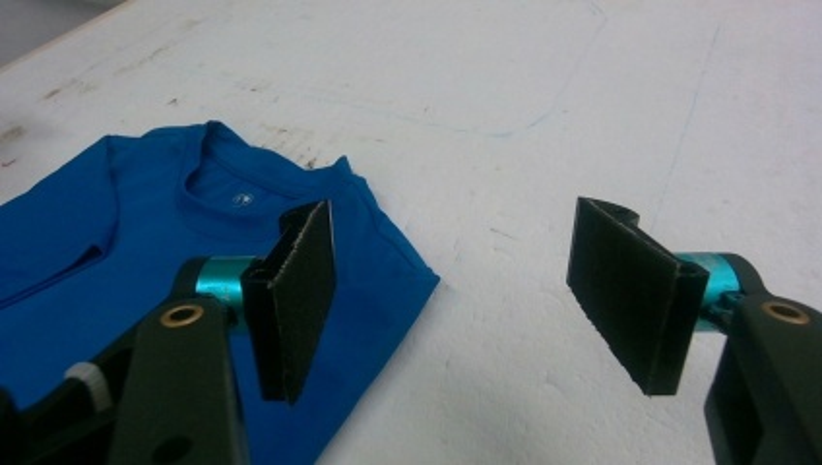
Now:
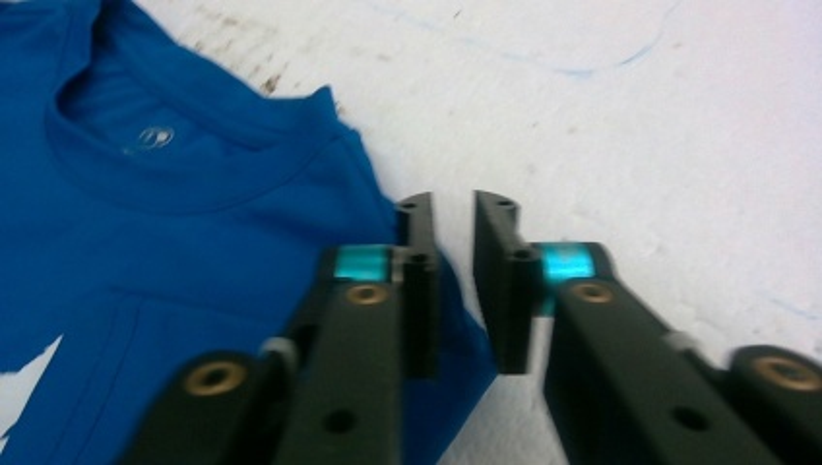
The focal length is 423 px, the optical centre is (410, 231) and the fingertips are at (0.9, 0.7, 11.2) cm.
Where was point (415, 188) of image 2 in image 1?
[402, 212]
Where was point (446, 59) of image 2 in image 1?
[419, 136]
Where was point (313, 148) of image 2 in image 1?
[338, 194]
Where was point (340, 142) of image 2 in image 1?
[352, 185]
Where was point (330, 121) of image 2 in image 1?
[346, 174]
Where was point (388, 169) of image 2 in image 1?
[386, 202]
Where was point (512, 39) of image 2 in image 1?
[461, 120]
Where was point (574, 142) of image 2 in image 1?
[499, 175]
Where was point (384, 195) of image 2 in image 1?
[383, 217]
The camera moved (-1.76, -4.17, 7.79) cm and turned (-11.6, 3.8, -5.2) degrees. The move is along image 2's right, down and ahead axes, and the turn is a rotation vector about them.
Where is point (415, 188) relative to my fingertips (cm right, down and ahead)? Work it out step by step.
Same point in image 1: (402, 212)
Lens distortion: small
With the camera's turn undone = (402, 212) rotated by (11.6, -3.8, 5.2) degrees = (379, 122)
Parallax in y = 122 - 188 = -66 px
Pixels from centre = 122 - 231 = -109 px
Depth = (focal length * move down - pixels from centre * move ahead) / parallax = (423 * (-4.17) - (-109) * 7.79) / (-66) = (-1763.91 - (-849.11)) / (-66) = -914.8 / (-66) = 13.9 cm
Right of the camera = (x - centre x) * depth / focal length = (415 - 410) * 13.9 / 423 = 0.2 cm
Down from the camera = (y - centre y) * depth / focal length = (188 - 231) * 13.9 / 423 = -1.4 cm
From the fingertips = (right, down, depth) - fingertips = (0.2, -1.4, 13.9) - (0.9, 0.7, 11.2) = (-0.7, -2.1, 2.7) cm
Would closing now pinch that exact spot? no
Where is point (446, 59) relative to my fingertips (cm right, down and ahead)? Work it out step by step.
Same point in image 1: (419, 136)
Lens distortion: small
With the camera's turn undone = (419, 136) rotated by (11.6, -3.8, 5.2) degrees = (404, 40)
Parallax in x = 404 - 446 = -42 px
Pixels from centre = 404 - 410 = -6 px
Depth = (focal length * move right - pixels from centre * move ahead) / parallax = (423 * (-1.76) - (-6) * 7.79) / (-42) = (-744.48 - (-46.74)) / (-42) = -697.74 / (-42) = 16.6 cm
Right of the camera = (x - centre x) * depth / focal length = (446 - 410) * 16.6 / 423 = 1.4 cm
Down from the camera = (y - centre y) * depth / focal length = (59 - 231) * 16.6 / 423 = -6.7 cm
From the fingertips = (right, down, depth) - fingertips = (1.4, -6.7, 16.6) - (0.9, 0.7, 11.2) = (0.5, -7.4, 5.4) cm
Would closing now pinch that exact spot? no
